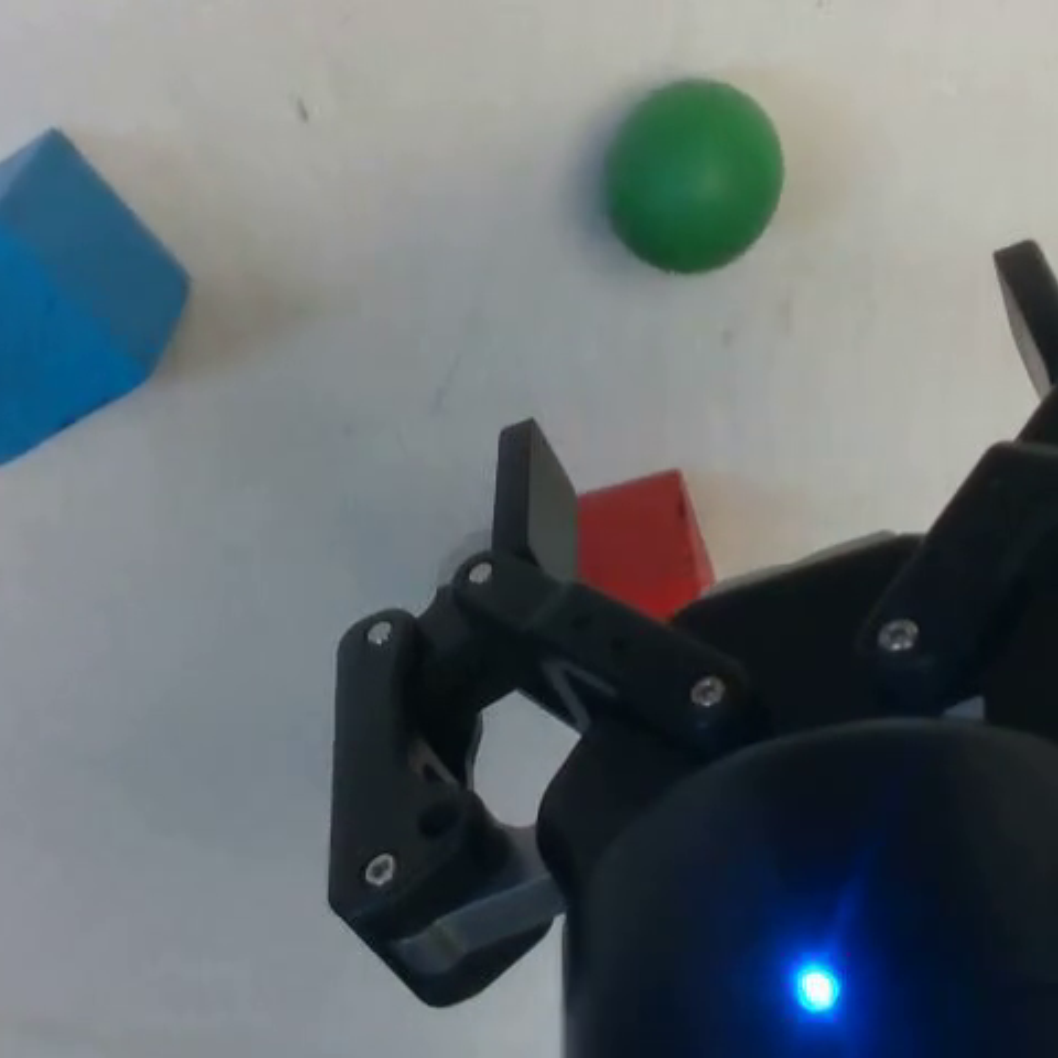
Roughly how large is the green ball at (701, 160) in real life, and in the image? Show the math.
Actual size ~ 4.3 cm
Opposite edges: (650, 263), (737, 89)
Apparent size = sqrt((737 - 650)**2 + (263 - 89)**2) = 195 px
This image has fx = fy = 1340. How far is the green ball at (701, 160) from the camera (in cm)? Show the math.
Depth = focal length * actual size / apparent size = 1340 * 4.3 / 195 = 29.5 cm
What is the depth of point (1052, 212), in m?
0.354
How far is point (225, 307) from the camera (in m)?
0.359
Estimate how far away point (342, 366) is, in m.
0.372
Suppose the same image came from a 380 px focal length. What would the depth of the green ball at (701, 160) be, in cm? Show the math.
Depth = focal length * actual size / apparent size = 380 * 4.3 / 195 = 8.4 cm
